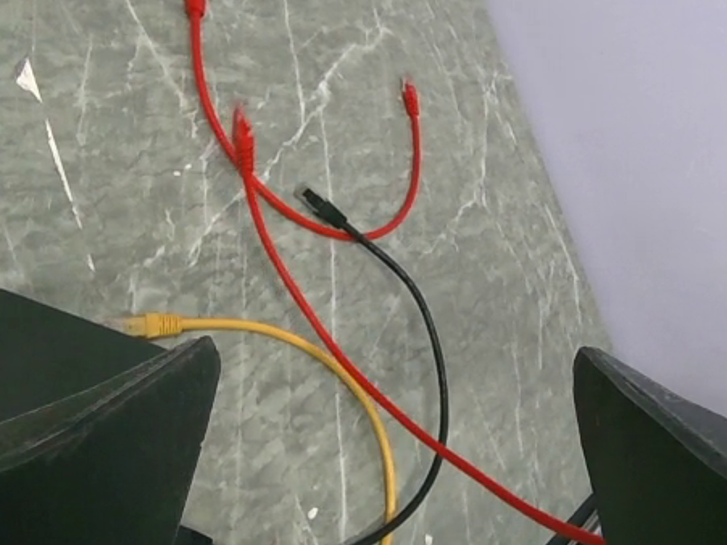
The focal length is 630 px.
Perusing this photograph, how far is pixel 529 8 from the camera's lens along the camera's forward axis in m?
0.818

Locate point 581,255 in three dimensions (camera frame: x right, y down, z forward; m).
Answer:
(0.277, -0.022, 0.783)

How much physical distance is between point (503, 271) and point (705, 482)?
57.2 centimetres

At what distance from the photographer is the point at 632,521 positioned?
103 mm

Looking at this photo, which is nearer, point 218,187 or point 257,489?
point 257,489

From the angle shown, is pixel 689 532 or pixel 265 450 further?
pixel 265 450

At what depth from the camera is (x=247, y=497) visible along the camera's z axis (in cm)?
36.5

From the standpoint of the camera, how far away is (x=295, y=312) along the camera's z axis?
43.3 cm

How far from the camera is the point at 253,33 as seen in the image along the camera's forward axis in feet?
1.620

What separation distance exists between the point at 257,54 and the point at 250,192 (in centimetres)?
12.4

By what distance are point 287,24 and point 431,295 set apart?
0.831 ft

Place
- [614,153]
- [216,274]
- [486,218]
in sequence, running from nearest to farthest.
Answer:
1. [216,274]
2. [486,218]
3. [614,153]

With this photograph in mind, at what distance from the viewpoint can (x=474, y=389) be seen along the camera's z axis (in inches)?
21.36

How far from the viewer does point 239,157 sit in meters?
0.438

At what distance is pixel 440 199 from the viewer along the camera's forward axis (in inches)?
23.60

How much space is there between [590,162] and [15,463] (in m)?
0.805

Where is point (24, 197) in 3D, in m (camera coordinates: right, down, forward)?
(-0.172, -0.038, 0.336)

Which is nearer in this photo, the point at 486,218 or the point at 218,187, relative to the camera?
the point at 218,187

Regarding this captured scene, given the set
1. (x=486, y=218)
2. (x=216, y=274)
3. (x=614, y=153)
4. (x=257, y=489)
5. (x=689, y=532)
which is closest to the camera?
(x=689, y=532)

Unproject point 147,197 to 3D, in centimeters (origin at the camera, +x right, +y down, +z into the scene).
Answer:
(-12.7, -4.4, 38.4)

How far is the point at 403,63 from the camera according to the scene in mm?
630

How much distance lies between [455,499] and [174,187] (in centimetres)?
30.6
